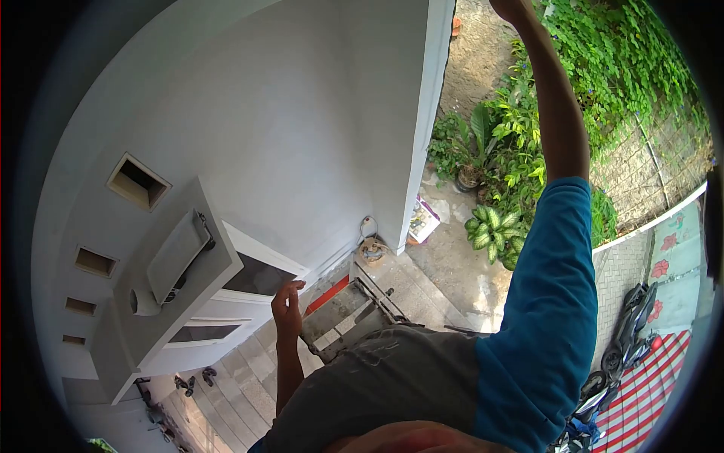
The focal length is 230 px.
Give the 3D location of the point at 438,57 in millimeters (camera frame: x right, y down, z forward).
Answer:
(204, -487, 524)

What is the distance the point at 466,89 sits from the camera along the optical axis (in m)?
2.25

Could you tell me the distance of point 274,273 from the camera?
262.9 cm

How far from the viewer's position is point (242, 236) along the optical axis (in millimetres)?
1130

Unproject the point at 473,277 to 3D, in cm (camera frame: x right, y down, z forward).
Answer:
(127.2, 64.0, 257.0)

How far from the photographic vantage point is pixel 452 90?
7.834 ft

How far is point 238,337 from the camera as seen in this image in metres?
2.07

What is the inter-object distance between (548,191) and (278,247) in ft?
5.20

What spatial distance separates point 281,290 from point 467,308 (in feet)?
8.19

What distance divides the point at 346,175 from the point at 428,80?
87.4 cm

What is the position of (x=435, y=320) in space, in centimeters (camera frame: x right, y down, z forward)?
(74.1, 105.6, 234.4)

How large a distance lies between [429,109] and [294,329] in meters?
0.79

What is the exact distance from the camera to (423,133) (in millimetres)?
831

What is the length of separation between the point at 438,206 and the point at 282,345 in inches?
104.41

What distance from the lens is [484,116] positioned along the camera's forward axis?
2.09 metres

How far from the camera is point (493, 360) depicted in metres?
0.16

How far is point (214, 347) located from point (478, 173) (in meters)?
3.58

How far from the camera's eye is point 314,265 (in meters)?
2.29

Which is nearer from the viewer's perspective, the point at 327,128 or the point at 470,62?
the point at 327,128
